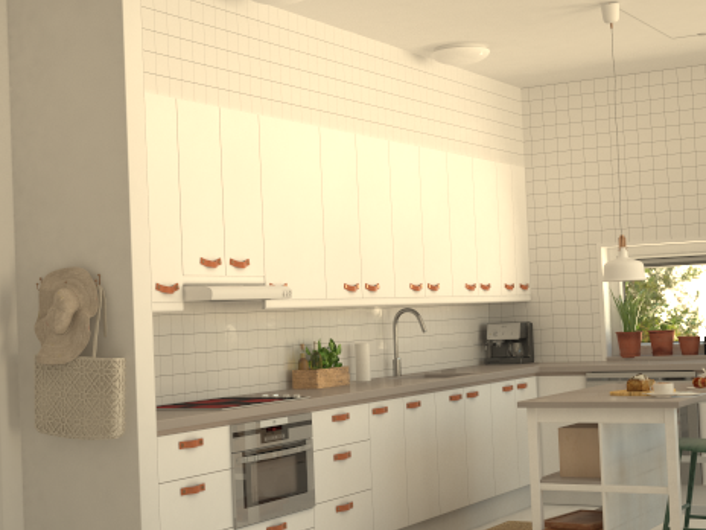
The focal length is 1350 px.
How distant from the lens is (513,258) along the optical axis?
947 cm

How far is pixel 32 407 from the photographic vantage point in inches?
216

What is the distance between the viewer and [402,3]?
273 inches

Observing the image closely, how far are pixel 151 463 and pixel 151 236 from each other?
1054 mm

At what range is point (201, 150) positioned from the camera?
20.3ft

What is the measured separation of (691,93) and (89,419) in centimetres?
545

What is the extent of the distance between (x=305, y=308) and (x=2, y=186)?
97.0 inches

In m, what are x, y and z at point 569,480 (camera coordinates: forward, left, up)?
(6.61, -1.05, -1.04)

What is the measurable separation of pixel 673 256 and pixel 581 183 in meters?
0.80

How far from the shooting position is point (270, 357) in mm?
7235

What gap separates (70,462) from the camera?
5379 millimetres

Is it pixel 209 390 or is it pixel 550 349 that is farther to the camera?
pixel 550 349

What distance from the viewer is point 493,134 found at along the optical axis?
930 cm

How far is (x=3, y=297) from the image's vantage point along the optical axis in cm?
547

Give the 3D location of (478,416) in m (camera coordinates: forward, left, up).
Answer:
(8.23, -0.76, -0.92)

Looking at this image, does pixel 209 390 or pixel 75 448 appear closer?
pixel 75 448

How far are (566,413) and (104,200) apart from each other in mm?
2594

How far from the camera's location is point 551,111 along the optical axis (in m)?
9.67

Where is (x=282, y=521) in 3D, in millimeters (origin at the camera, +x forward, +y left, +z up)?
(6204, 327, -1181)

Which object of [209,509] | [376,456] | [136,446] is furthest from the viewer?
[376,456]

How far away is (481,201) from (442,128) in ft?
2.32

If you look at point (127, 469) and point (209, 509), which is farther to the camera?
point (209, 509)

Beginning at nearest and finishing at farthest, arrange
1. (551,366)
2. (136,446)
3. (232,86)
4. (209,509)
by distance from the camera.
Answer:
(136,446) → (209,509) → (232,86) → (551,366)
